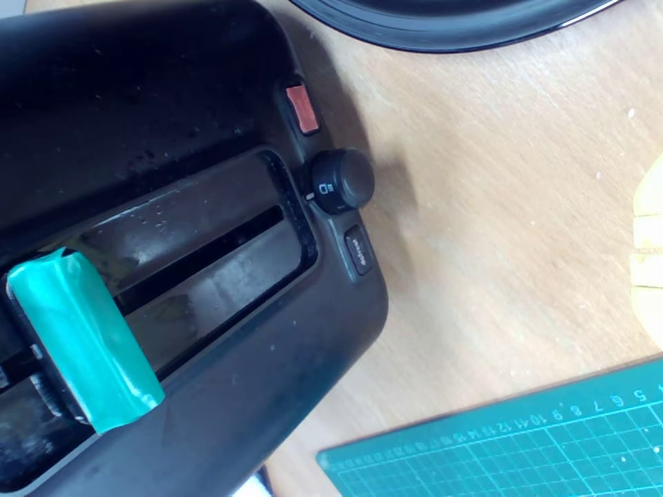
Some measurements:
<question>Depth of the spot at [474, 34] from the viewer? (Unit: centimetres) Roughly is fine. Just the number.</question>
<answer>25</answer>
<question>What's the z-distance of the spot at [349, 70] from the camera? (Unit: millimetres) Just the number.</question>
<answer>322</answer>
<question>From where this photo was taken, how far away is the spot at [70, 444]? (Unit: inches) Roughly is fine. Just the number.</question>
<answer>7</answer>
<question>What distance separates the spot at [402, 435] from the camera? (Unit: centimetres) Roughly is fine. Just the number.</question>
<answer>44</answer>
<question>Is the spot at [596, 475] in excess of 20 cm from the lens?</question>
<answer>yes</answer>
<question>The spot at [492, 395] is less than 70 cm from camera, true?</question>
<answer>yes</answer>
